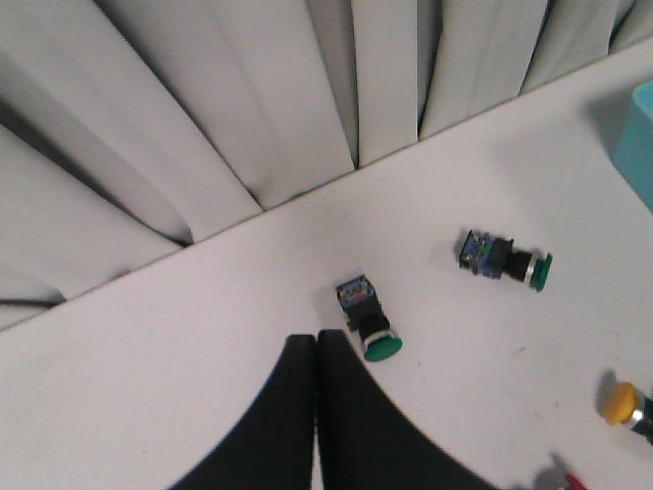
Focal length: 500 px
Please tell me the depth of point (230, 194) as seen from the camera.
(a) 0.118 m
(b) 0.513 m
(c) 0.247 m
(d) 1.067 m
(b)
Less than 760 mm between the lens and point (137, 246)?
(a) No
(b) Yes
(b)
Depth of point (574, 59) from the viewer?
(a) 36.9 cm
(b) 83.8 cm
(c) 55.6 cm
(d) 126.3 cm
(c)
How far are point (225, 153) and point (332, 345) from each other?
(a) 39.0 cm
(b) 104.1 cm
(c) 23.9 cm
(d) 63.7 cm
(a)
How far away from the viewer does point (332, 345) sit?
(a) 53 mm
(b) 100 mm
(b)
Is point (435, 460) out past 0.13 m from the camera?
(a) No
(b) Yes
(a)
